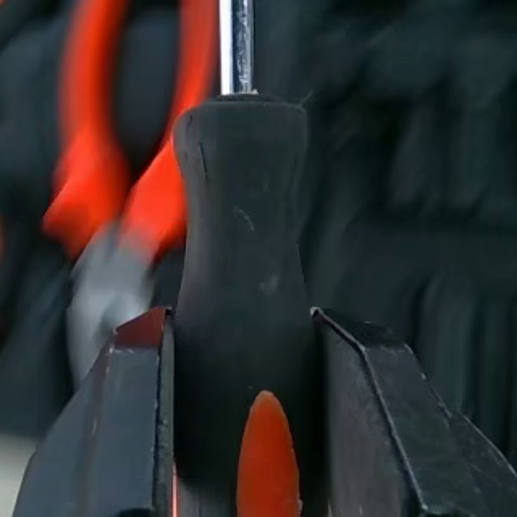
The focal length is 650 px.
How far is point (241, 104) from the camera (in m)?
0.097
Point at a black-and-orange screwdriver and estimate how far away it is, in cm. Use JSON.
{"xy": [249, 512], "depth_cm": 8.6}
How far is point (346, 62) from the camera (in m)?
0.183
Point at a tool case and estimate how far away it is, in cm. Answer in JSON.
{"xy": [493, 65], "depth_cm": 17.7}
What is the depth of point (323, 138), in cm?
18.0
